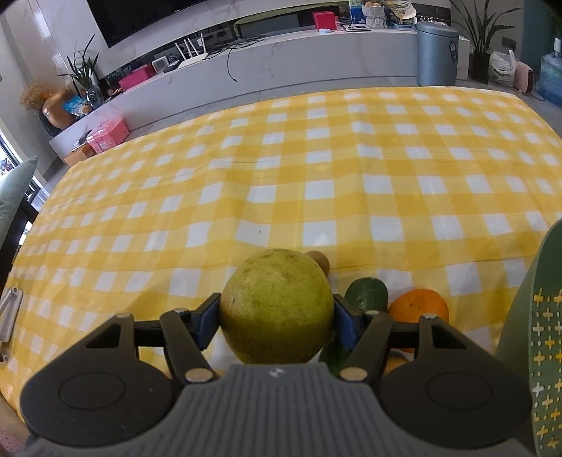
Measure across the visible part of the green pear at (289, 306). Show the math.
Actual size: about 5.2 cm
Edge pixels: (219, 306), (333, 306)
Apparent size = 333 - 219 = 114 px
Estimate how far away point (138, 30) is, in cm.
119.7
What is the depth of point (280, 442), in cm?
3.5
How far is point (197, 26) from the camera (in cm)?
127.9
